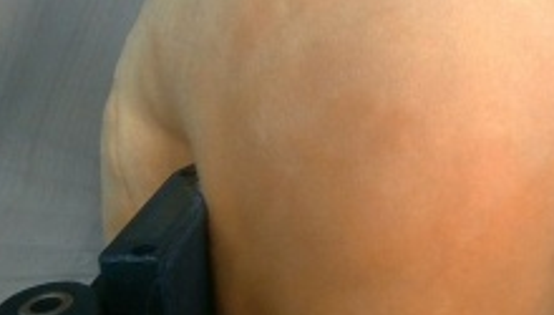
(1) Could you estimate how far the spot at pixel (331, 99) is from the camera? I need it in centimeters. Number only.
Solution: 7.9
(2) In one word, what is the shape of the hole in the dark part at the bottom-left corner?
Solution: Round
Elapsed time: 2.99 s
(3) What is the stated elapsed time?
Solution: 2.99 s
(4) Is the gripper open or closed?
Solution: It cannot be determined, because only part of the gripper is visible.
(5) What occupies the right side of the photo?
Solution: A smooth, orange-tan rounded surface
